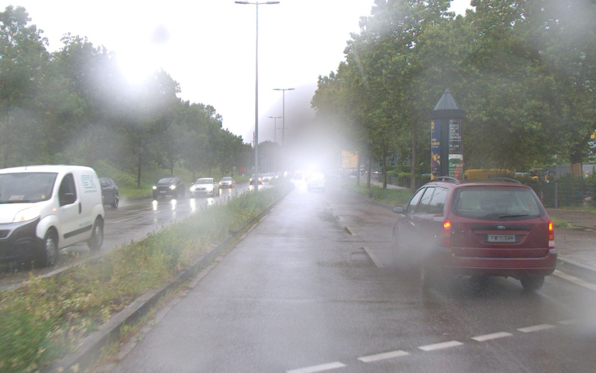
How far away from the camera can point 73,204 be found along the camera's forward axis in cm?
1194

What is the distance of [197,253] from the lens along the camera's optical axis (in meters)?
10.6

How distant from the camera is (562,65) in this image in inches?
1295

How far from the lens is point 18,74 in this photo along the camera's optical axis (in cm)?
3323

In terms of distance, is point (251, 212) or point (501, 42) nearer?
point (251, 212)

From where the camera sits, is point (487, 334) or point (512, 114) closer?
point (487, 334)

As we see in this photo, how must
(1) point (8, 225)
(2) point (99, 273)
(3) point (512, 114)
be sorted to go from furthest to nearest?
(3) point (512, 114) → (1) point (8, 225) → (2) point (99, 273)

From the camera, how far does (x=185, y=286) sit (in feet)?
27.9

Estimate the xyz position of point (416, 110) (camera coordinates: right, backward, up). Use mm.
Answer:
(6860, -36348, 4170)

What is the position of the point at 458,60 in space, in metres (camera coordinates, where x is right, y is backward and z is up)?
(8.75, -34.34, 6.56)

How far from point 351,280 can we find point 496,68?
3566cm

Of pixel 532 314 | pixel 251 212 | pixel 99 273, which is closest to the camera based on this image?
pixel 532 314

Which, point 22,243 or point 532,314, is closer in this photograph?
point 532,314

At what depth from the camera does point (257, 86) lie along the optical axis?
33.3 m

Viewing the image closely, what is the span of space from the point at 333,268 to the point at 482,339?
3.38 metres

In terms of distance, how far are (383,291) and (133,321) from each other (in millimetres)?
3629

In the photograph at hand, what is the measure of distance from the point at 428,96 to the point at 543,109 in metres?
5.92

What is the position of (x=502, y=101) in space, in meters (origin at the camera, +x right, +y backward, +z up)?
(11.00, -33.90, 4.35)

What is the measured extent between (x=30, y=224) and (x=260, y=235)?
658 centimetres

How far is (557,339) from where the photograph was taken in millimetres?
6878

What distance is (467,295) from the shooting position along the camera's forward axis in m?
7.75

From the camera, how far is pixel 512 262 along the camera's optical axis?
757 cm

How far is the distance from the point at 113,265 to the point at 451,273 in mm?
4404
